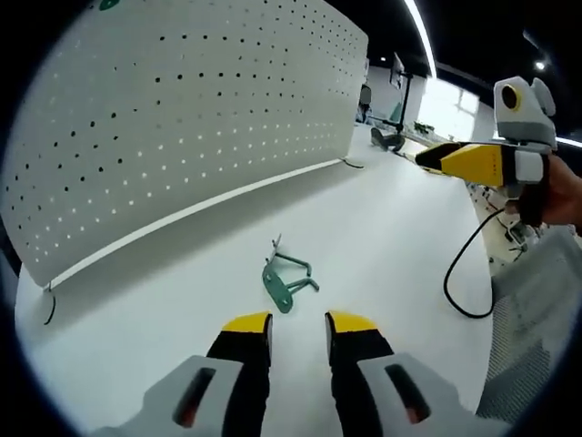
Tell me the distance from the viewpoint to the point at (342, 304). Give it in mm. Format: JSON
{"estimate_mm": 159}

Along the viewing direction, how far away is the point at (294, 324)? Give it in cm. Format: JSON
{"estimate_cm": 14.0}

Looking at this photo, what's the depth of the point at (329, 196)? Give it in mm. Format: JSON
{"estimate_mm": 318}

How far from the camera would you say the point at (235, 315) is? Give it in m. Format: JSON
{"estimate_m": 0.140}

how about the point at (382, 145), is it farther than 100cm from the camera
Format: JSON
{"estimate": false}

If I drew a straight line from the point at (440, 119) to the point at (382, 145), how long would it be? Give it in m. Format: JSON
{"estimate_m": 5.169}

